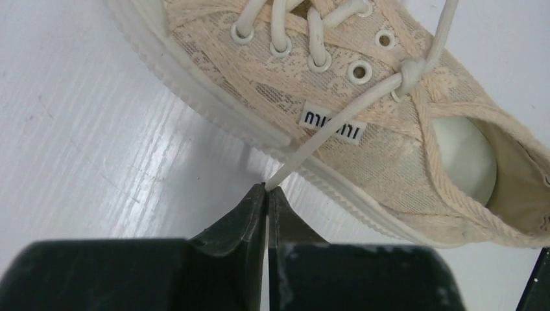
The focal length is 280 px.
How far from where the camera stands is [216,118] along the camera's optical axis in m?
0.14

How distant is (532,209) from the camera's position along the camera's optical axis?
0.12 m

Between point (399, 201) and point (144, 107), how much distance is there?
0.13 meters

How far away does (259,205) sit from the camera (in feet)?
0.37

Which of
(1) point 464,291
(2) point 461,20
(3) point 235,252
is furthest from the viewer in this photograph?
(1) point 464,291

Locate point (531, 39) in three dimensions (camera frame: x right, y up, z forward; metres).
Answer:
(0.186, 0.088, 0.205)

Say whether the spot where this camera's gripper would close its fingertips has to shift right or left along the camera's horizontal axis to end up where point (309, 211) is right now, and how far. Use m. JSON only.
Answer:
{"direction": "right", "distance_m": 0.024}

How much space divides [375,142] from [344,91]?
2.3 centimetres

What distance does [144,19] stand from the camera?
0.10m

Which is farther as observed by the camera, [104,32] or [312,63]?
[104,32]

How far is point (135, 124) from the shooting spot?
145mm

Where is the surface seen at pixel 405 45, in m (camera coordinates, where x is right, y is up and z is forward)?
(0.049, 0.044, 0.107)

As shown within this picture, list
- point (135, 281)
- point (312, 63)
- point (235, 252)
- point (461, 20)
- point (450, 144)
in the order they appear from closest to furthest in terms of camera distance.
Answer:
point (135, 281) < point (235, 252) < point (312, 63) < point (450, 144) < point (461, 20)

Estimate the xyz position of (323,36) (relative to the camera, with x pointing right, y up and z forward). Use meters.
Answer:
(0.016, 0.045, 0.102)

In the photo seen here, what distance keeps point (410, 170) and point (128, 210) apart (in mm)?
139

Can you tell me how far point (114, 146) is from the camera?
144 mm

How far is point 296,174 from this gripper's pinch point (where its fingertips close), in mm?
25

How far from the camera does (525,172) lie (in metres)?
0.12

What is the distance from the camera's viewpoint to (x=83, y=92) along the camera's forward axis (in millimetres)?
138

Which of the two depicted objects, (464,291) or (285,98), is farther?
(464,291)

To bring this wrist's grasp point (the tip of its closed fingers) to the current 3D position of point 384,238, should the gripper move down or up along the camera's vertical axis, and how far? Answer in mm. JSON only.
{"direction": "down", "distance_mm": 37}

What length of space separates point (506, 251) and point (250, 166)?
21.4cm

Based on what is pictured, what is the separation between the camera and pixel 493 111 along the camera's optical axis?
10.9 centimetres

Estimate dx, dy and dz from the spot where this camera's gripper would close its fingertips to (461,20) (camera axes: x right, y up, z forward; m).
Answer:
(0.128, 0.110, 0.039)

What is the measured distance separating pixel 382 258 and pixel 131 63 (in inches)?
6.00

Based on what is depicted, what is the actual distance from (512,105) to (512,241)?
5.32 inches
